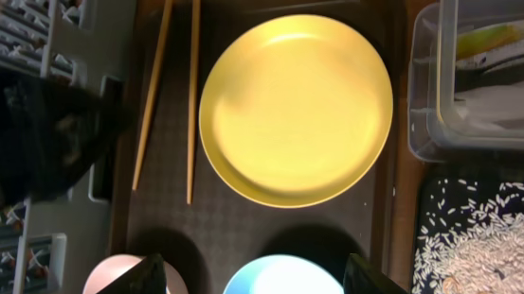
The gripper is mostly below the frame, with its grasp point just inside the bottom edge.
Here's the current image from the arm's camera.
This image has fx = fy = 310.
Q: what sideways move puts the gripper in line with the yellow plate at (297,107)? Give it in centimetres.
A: 4.4 cm to the right.
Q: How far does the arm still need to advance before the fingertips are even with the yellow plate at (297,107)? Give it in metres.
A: Approximately 0.232 m.
